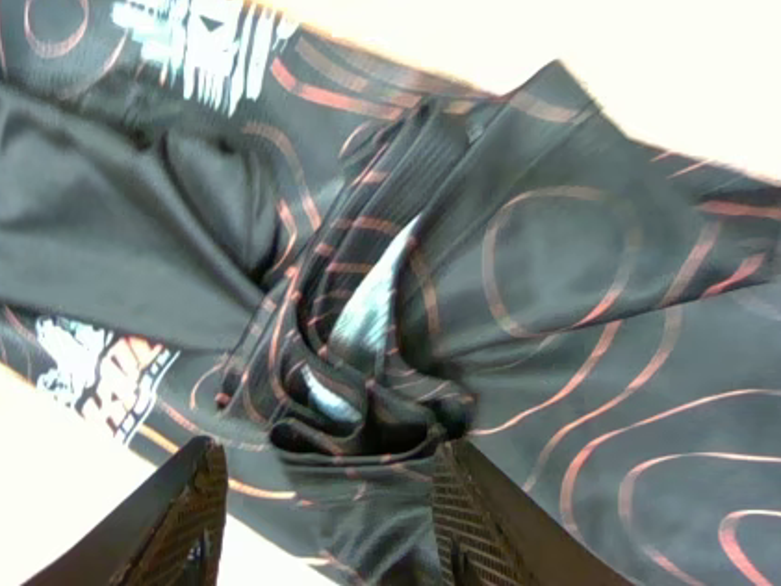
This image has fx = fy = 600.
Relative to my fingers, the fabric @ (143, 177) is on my left.
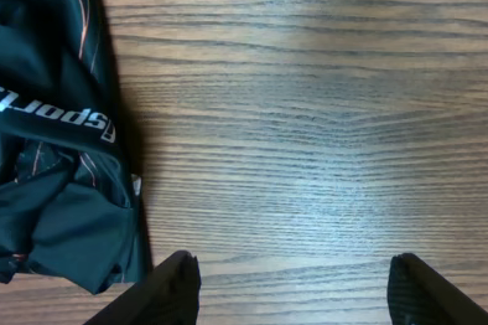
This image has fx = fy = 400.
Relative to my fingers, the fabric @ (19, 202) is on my left.
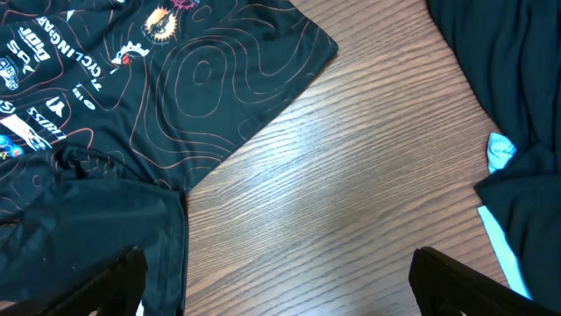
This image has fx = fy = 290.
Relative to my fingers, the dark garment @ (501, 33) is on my right.
